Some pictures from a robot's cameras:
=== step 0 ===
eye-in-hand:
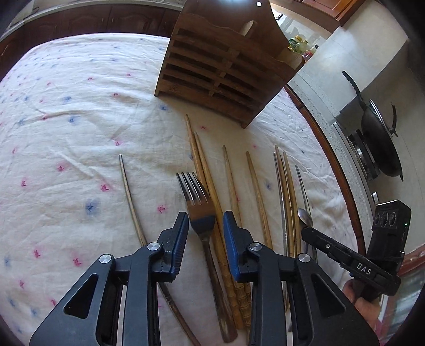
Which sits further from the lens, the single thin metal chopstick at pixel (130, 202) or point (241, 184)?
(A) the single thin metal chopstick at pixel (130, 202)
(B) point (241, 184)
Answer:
B
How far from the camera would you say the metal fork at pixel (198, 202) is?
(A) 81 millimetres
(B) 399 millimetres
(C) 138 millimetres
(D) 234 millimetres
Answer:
C
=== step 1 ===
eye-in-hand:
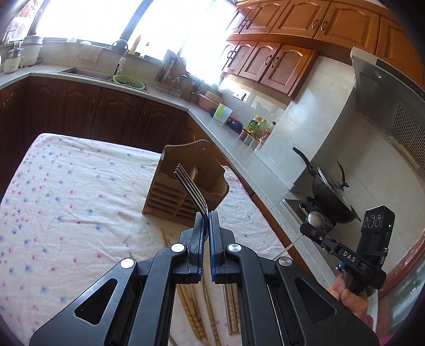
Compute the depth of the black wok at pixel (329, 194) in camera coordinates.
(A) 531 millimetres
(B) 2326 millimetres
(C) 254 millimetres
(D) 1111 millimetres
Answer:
A
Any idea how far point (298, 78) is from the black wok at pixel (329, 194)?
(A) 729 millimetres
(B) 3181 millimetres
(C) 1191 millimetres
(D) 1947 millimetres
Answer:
A
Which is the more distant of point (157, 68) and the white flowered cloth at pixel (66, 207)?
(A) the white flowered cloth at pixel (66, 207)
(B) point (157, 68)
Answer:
B
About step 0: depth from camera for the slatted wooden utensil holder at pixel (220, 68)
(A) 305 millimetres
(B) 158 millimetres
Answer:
B
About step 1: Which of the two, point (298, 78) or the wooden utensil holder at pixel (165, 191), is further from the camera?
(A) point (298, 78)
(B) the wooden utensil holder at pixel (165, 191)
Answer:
A
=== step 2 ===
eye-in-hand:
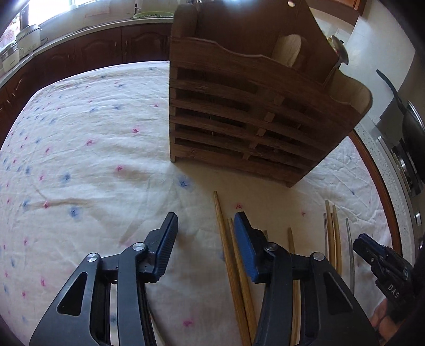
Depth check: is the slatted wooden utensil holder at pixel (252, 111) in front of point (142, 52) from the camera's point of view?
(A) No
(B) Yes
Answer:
B
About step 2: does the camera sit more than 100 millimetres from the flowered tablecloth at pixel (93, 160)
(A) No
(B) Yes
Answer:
B
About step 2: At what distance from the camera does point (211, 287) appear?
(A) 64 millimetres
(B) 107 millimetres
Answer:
B
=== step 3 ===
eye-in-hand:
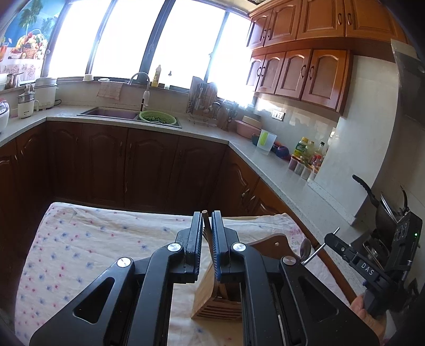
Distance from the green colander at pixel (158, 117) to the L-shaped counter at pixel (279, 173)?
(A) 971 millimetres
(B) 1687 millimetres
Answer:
A
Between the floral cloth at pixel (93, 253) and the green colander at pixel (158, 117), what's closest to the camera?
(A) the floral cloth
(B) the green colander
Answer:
A
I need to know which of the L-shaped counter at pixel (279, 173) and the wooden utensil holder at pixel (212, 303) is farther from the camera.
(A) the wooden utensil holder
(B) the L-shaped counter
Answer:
B
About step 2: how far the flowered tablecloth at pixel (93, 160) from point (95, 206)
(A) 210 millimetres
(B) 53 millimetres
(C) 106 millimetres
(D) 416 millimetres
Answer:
B
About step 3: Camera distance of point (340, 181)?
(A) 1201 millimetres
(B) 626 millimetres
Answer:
B
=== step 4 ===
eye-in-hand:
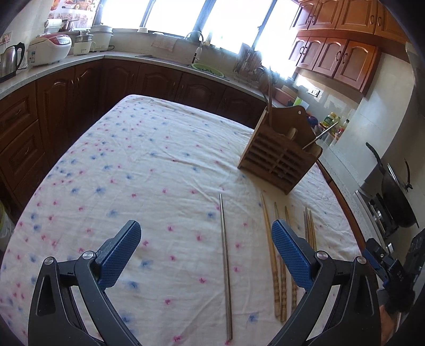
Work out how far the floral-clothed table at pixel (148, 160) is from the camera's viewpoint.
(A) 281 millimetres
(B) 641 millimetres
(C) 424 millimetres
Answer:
A
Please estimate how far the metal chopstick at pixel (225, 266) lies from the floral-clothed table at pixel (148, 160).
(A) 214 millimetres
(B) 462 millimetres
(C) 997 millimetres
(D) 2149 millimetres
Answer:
A
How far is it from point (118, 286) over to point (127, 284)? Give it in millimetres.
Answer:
10 millimetres
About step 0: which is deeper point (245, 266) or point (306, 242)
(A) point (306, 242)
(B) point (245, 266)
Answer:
A
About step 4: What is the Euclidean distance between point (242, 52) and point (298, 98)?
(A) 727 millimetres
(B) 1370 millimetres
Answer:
A
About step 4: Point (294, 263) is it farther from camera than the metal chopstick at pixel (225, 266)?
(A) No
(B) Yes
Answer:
A
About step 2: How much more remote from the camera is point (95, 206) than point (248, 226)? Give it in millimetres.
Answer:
22 millimetres
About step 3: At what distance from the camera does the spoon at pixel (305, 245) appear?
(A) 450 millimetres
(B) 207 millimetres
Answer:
B
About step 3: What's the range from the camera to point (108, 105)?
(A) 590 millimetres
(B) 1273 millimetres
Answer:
B
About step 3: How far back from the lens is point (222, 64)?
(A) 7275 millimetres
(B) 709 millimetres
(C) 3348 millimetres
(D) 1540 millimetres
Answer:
D
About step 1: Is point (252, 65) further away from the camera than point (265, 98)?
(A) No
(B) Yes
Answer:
A
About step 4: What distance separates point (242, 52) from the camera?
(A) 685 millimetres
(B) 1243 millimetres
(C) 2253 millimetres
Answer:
B
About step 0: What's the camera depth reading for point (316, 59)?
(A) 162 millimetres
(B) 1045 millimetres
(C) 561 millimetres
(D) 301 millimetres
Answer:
C
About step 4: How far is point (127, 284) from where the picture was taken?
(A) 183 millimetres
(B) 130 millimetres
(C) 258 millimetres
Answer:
B
